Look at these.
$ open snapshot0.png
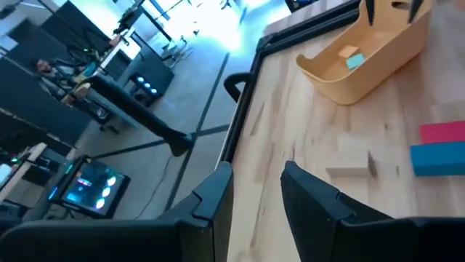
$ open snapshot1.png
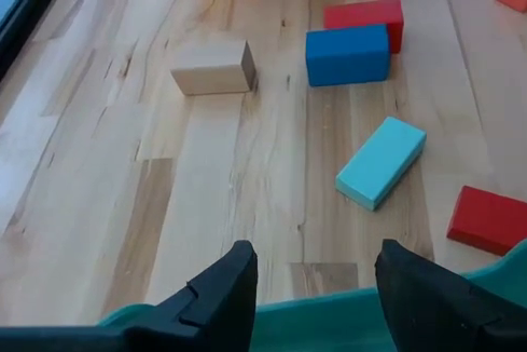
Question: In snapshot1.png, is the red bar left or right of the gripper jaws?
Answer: right

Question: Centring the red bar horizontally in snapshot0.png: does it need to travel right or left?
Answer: left

